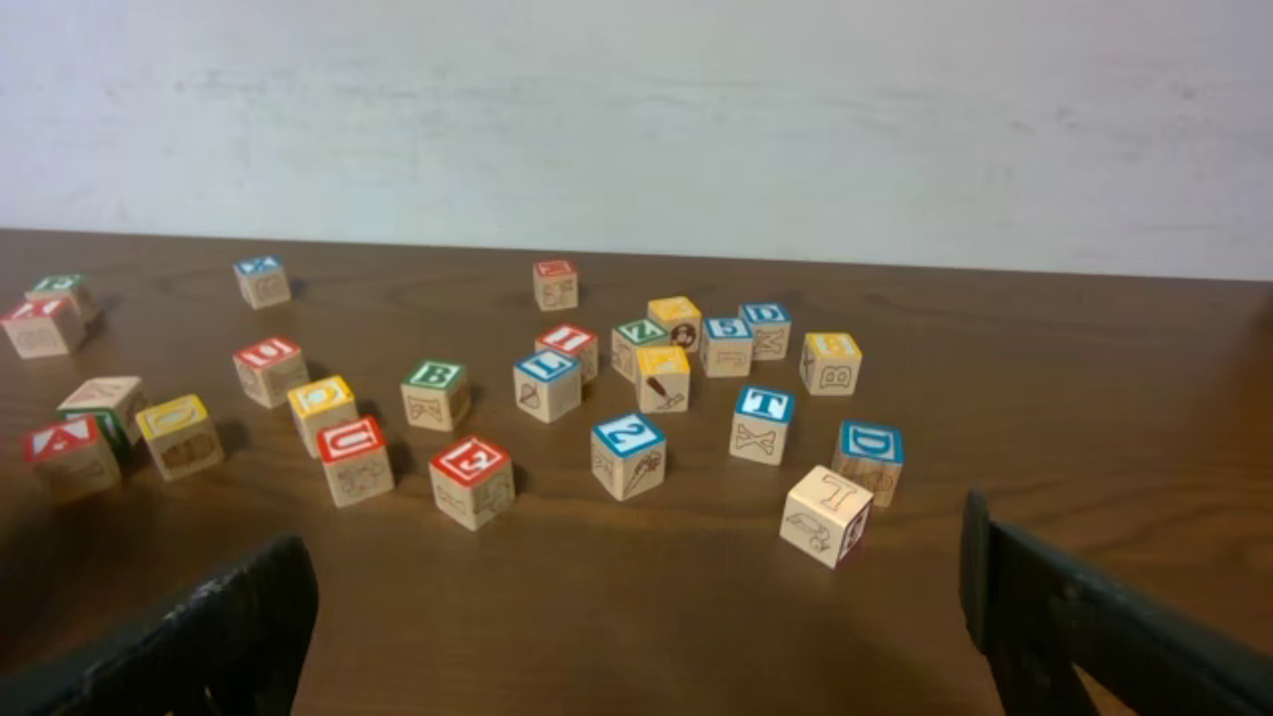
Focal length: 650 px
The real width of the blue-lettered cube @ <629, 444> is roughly 1.6in.
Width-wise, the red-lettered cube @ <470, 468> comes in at 1.8in.
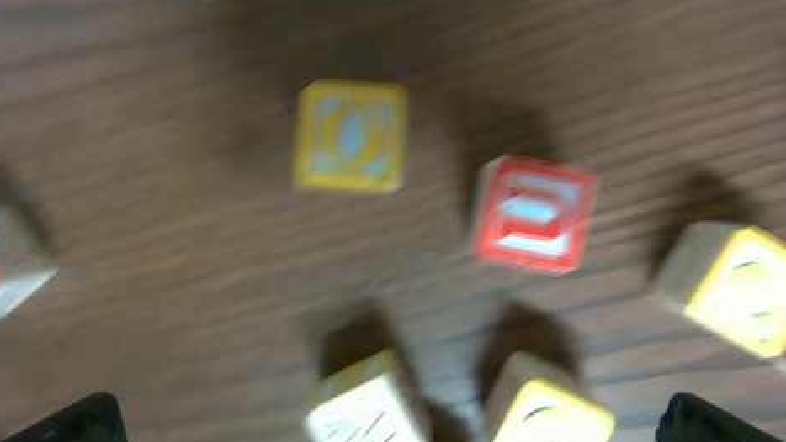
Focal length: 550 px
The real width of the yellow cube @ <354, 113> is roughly 1.3in.
